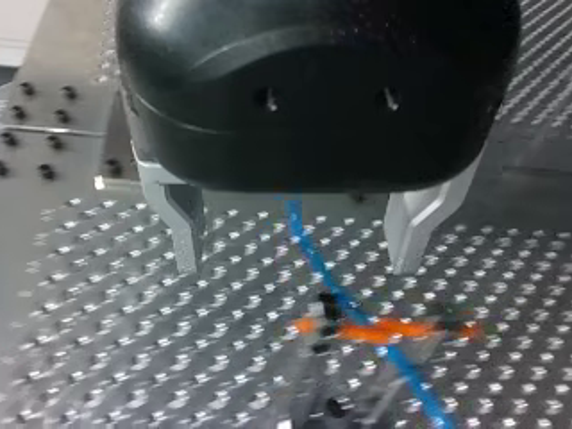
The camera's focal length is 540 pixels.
For the point at x=521, y=324 versus the point at x=81, y=369, the deeper object is the point at x=521, y=324.
The z-distance from the camera to the point at x=249, y=365 is 28.2 cm.
Depth-wise, of the point at x=183, y=301 and the point at x=487, y=238, the nearer is the point at x=183, y=301.
